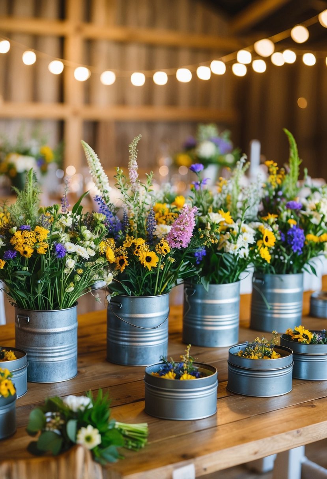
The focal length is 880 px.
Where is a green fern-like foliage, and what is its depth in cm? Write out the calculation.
Pixel: (293, 168)
Edges: (290, 132), (291, 197)
Size in the image = √((291 − 290)² + (197 − 132)²) = 65 px
Physical size ≈ 18.8 cm
Depth = focal length × physical size ÷ size in the image = 880 × 18.8 ÷ 65 = 254.5 cm
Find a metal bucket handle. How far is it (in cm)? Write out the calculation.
Pixel: (131, 323)
Edges: (110, 308), (161, 325)
Size in the image = √((161 − 110)² + (325 − 308)²) = 54 px
Physical size ≈ 13.0 cm
Depth = focal length × physical size ÷ size in the image = 880 × 13.0 ÷ 54 = 211.9 cm
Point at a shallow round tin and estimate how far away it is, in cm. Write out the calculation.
Pixel: (180, 395)
Edges: (145, 396), (216, 393)
Size in the image = √((216 − 145)² + (396 − 393)²) = 71 px
Physical size ≈ 14.8 cm
Depth = focal length × physical size ÷ size in the image = 880 × 14.8 ÷ 71 = 183.4 cm
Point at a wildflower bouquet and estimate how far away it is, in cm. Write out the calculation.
Pixel: (144, 233)
Edges: (83, 142), (168, 292)
Size in the image = √((168 − 83)² + (292 − 142)²) = 172 px
Physical size ≈ 41.8 cm
Depth = focal length × physical size ÷ size in the image = 880 × 41.8 ÷ 172 = 213.9 cm
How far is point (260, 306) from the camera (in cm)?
245.7
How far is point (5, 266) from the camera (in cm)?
199.1
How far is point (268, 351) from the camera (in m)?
1.989
